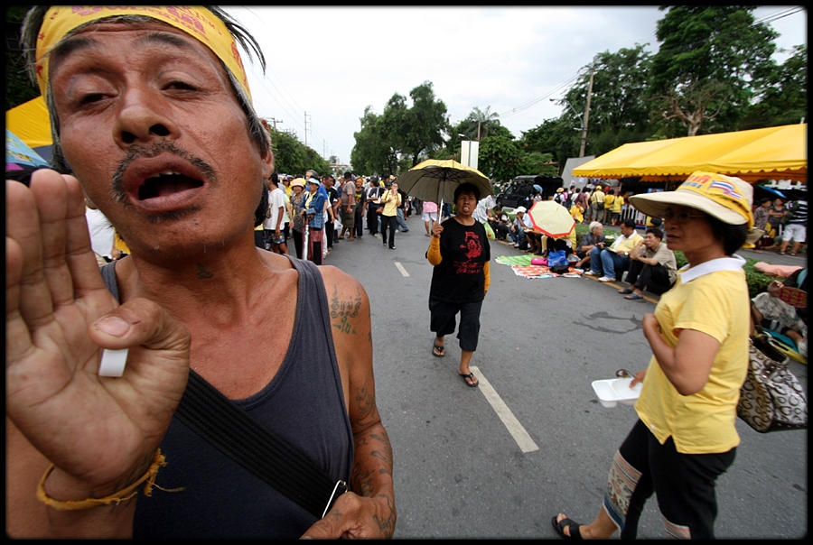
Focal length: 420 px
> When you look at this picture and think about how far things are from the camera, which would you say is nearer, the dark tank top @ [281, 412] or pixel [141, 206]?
pixel [141, 206]
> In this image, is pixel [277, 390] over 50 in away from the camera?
Nope.
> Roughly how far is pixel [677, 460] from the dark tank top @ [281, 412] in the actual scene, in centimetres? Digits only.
72.7
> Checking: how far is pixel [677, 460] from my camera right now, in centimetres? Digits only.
77.1
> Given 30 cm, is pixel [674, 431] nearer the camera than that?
Nope.
